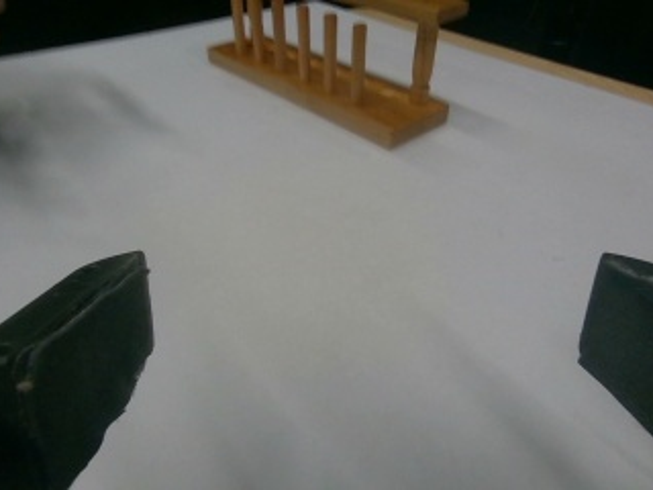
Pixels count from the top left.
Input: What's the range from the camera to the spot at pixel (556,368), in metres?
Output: 0.179 m
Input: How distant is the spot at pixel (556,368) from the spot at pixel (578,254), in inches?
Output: 3.1 in
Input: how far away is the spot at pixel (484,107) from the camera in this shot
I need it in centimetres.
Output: 36.9 cm
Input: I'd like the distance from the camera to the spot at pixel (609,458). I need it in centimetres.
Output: 15.2 cm
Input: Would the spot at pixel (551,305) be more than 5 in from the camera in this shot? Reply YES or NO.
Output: YES
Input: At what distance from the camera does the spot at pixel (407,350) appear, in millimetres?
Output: 185 mm
